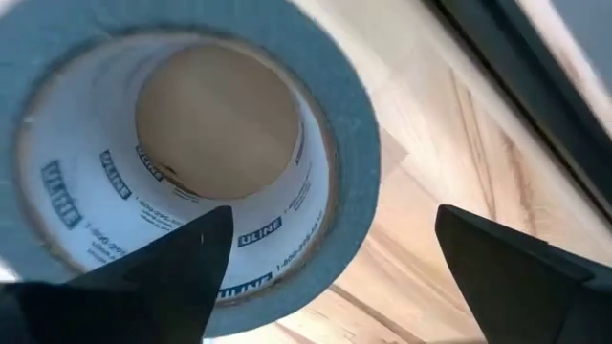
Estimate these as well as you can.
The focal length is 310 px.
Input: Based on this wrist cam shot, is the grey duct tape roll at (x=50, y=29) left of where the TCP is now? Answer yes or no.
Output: yes
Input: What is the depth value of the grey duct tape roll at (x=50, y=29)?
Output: 6.8 centimeters
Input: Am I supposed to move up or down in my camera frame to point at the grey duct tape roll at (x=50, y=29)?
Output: up
